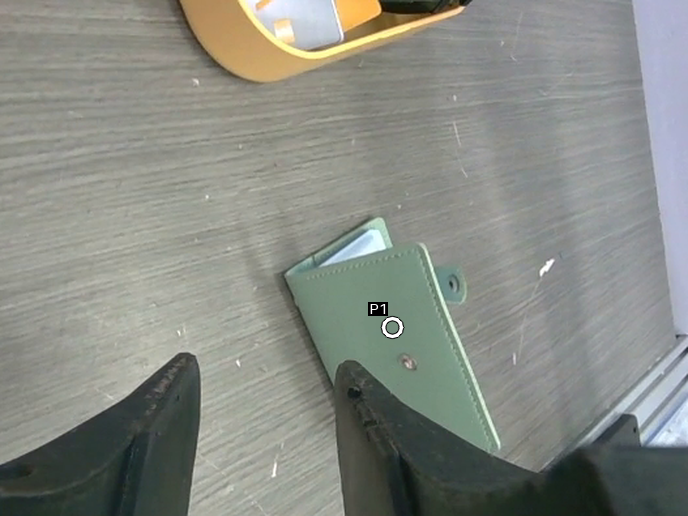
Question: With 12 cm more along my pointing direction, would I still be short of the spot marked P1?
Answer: No.

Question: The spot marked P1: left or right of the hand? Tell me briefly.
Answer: right

